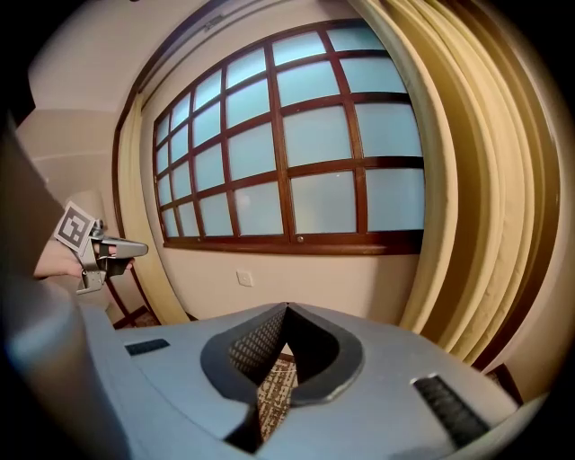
Prompt: Tell me the distance from the viewpoint to the spot at pixel [347, 217]. Give it in inches. Tell me briefly.
Response: About 18.5 inches from the camera.

Prompt: How much distance separates the camera from the spot at pixel [208, 190] in inches? Tell me briefly.
Response: Estimated at 25.2 inches.

Prompt: How far into the scene is the spot at pixel [232, 193], counting from the camera in inches? Tell me briefly.
Response: Around 23.5 inches.

